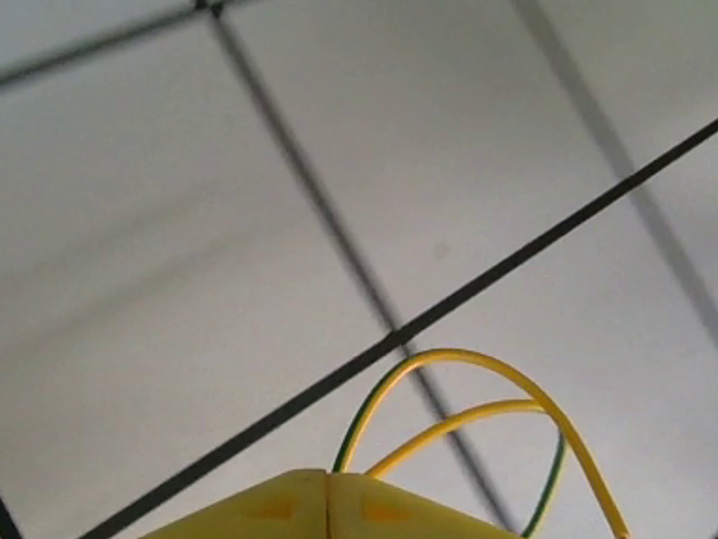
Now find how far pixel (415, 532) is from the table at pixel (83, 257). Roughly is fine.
0.12 meters

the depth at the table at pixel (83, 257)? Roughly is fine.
0.17 meters

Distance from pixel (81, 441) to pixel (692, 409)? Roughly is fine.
0.18 meters

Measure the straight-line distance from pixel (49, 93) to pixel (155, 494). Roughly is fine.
0.10 meters

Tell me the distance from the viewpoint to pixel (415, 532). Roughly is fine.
0.08 meters

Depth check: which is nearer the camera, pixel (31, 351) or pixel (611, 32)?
pixel (31, 351)

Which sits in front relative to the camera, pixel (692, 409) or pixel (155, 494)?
pixel (155, 494)

